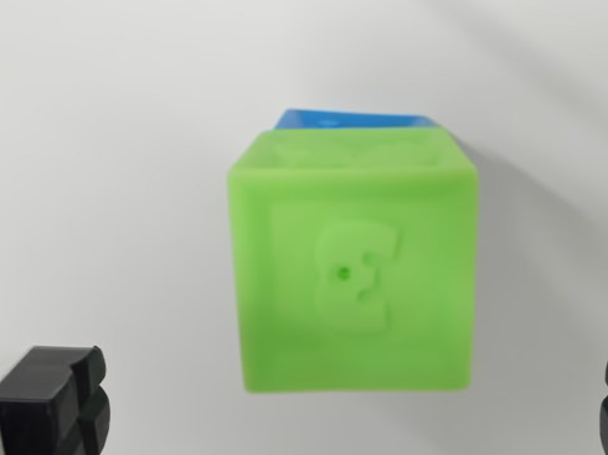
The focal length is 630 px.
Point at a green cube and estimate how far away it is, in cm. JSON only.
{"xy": [354, 220], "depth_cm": 13.6}
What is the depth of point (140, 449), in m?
0.27
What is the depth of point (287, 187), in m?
0.13
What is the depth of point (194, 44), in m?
0.22
